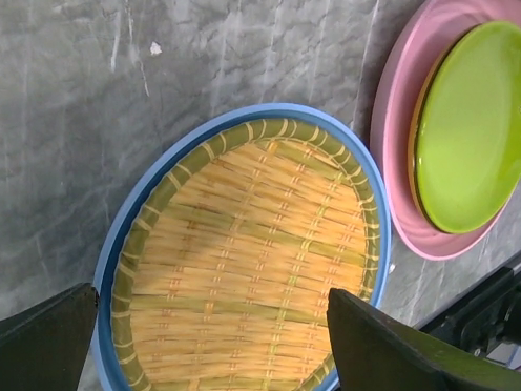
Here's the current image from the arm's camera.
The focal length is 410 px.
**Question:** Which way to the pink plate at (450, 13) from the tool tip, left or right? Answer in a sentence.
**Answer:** Aligning the TCP with the pink plate at (450, 13) requires a shift to the right.

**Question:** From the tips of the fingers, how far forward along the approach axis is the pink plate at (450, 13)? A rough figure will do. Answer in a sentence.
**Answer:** Moving straight along its axis, the tool tip reaches the level of the pink plate at (450, 13) after 8 in.

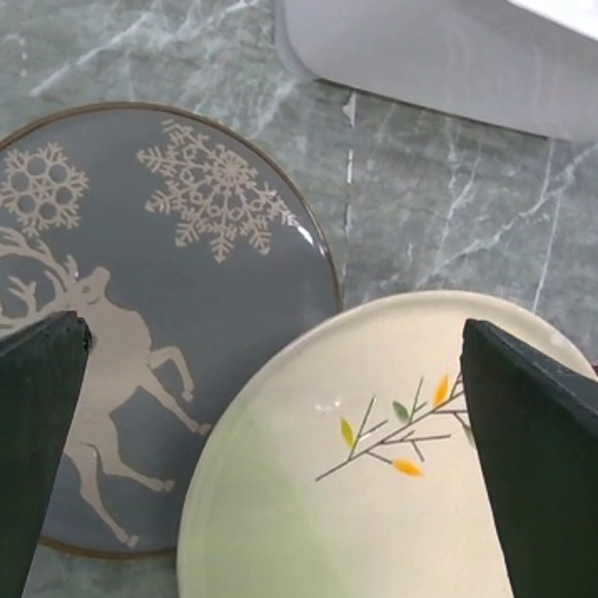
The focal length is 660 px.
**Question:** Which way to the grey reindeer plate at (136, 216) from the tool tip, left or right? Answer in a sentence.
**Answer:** Aligning the TCP with the grey reindeer plate at (136, 216) requires a shift to the left.

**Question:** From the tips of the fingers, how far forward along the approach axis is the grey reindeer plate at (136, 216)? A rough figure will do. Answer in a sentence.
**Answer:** Moving straight along its axis, the tool tip reaches the level of the grey reindeer plate at (136, 216) after 5 in.

